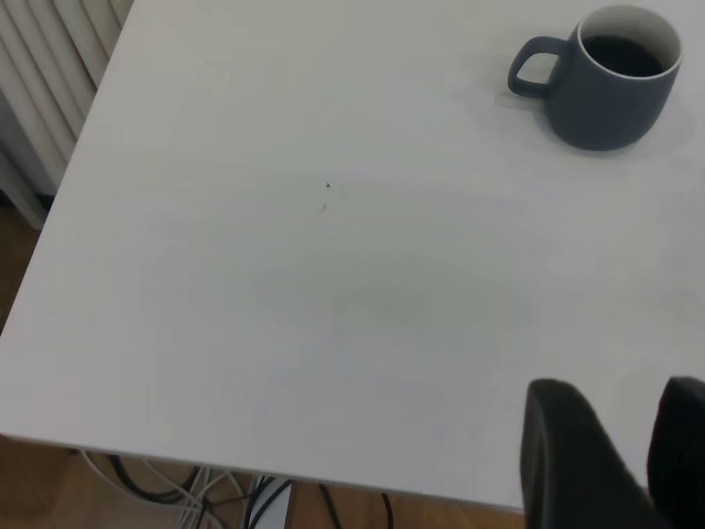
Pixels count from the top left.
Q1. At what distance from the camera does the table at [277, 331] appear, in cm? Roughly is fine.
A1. about 51 cm

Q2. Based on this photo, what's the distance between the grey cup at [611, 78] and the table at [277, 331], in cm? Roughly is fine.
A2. about 31 cm

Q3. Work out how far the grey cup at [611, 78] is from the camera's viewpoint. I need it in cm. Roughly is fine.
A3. about 51 cm

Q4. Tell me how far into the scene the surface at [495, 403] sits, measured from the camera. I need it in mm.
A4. about 480 mm

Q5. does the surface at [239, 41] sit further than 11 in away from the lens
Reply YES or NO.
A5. YES

